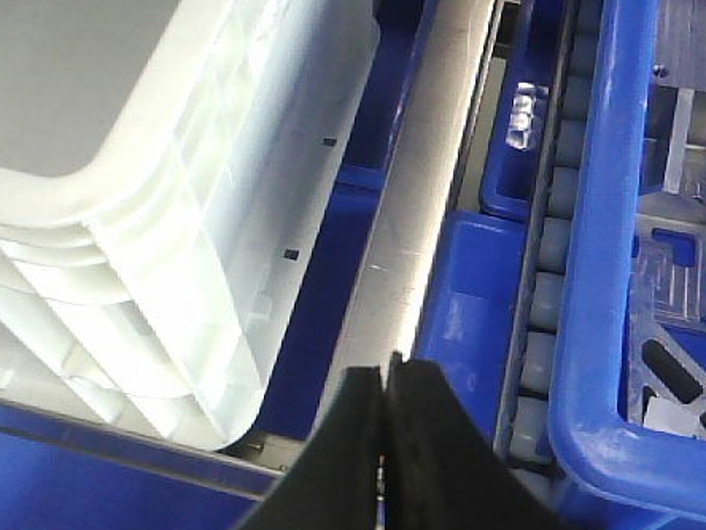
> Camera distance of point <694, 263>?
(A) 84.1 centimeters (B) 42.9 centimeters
(B) 42.9 centimeters
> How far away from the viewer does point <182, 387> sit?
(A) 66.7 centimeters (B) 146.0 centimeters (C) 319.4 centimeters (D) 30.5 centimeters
(D) 30.5 centimeters
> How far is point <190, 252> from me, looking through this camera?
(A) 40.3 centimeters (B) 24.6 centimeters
(B) 24.6 centimeters
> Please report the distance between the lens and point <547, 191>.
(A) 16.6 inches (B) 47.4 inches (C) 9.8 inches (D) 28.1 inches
(A) 16.6 inches
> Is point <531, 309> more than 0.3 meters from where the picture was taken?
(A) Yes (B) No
(A) Yes
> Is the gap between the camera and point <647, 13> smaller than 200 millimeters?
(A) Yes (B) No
(B) No
